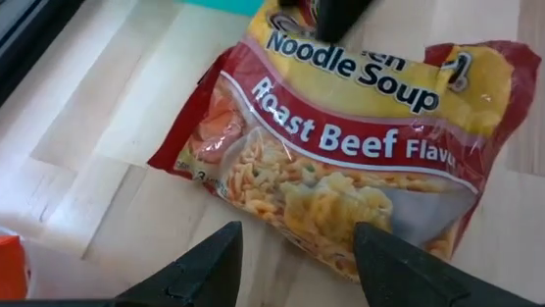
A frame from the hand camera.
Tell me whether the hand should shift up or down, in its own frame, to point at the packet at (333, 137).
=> The gripper should go up.
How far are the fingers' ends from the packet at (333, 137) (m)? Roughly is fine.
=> Estimated at 0.04 m.
